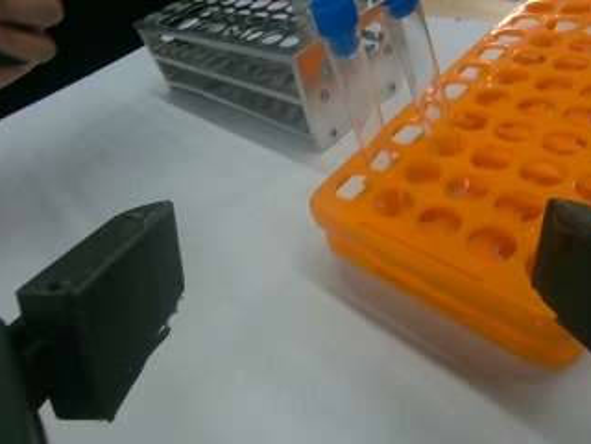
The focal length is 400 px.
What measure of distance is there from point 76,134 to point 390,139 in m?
0.361

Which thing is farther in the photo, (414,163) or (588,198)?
(414,163)

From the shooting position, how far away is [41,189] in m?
0.370

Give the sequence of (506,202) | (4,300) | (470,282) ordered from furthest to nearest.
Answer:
(4,300)
(506,202)
(470,282)

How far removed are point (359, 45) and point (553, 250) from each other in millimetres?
106

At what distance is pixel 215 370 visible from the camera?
19.6cm

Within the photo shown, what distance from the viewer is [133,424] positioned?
18.9cm

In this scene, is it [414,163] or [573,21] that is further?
[573,21]

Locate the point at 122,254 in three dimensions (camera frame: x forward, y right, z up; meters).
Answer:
(0.074, -0.030, -0.006)

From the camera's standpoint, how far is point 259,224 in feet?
0.853

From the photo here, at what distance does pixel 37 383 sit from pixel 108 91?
503 millimetres

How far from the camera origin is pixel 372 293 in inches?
7.92

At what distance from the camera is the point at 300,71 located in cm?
25.3

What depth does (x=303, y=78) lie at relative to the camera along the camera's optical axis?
10.12 inches

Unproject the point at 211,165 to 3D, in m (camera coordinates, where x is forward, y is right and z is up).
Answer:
(0.323, -0.065, 0.045)

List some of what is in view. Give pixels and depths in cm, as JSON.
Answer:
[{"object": "metal rack", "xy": [242, 76], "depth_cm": 31.8}]

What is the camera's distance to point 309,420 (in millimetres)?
167

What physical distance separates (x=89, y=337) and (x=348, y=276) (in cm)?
15.9
